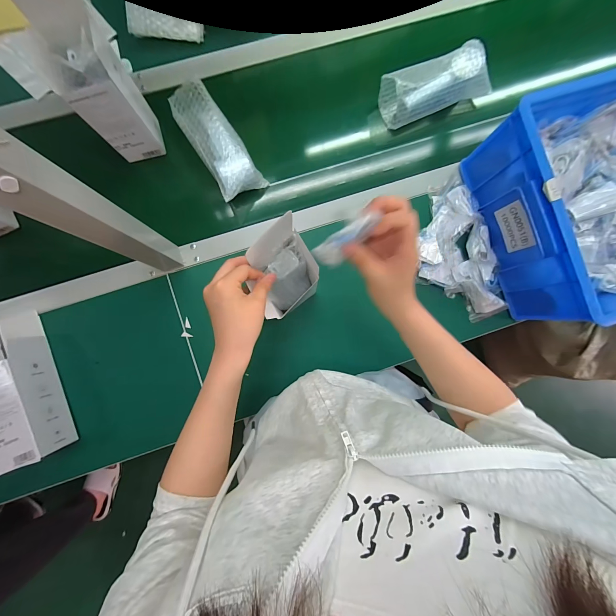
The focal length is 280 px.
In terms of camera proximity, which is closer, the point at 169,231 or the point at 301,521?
the point at 301,521

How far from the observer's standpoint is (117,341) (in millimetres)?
521

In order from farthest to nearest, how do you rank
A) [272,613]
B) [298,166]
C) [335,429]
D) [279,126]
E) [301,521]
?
[298,166]
[279,126]
[335,429]
[301,521]
[272,613]

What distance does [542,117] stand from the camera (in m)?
0.43

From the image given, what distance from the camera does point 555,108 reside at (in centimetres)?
42.4

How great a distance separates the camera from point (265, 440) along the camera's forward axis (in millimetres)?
371

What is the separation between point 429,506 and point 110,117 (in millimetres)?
616

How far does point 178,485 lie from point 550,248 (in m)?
0.58

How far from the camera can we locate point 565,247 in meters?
0.39

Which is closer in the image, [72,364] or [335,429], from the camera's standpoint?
[335,429]

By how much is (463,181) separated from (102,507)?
5.427ft

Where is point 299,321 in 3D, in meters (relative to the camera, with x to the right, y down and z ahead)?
(-0.015, 0.025, 0.530)

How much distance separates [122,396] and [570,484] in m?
0.63

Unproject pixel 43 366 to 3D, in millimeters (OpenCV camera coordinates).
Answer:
(-451, 100, 476)

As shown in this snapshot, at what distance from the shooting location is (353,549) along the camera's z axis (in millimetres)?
166

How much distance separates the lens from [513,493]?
0.554 ft

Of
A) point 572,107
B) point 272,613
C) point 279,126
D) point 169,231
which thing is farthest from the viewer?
point 279,126

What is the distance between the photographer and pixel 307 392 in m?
0.33

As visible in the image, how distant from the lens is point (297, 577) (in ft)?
0.48

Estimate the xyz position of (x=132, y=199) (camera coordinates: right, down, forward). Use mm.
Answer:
(-386, -239, 617)

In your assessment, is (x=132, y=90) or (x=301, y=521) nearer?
(x=301, y=521)

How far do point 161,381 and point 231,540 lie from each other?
454 mm

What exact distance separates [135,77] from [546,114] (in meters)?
0.71
